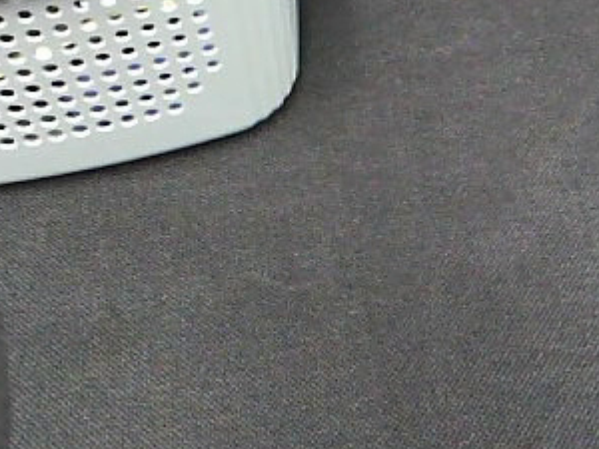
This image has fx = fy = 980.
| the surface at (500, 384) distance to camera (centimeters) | 36.4 |
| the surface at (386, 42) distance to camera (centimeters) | 45.7 |
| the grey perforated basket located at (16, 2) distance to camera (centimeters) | 33.8 |
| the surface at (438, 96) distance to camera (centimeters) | 43.6 |
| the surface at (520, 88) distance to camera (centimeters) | 43.3 |
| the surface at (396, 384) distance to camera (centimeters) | 36.9 |
